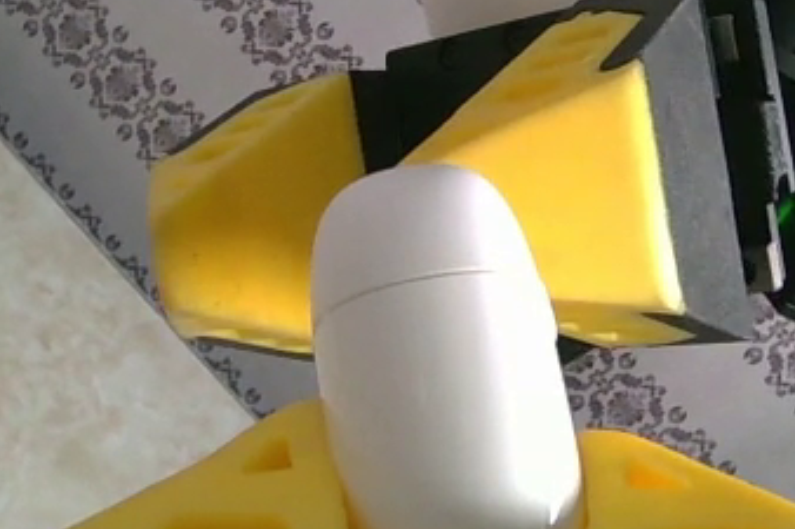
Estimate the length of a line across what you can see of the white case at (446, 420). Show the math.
Real size ≈ 2.0 cm
Opposite edges: (331, 442), (567, 397)
Size in the image = √((567 − 331)² + (442 − 397)²) = 240 px
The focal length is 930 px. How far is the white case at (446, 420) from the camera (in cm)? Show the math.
Distance = focal length × real size ÷ size in the image = 930 × 2.0 ÷ 240 = 7.8 cm
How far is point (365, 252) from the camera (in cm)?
7.9
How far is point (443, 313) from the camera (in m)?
0.075
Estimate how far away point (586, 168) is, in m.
0.120
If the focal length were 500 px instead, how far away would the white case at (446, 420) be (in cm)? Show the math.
Distance = focal length × real size ÷ size in the image = 500 × 2.0 ÷ 240 = 4.2 cm
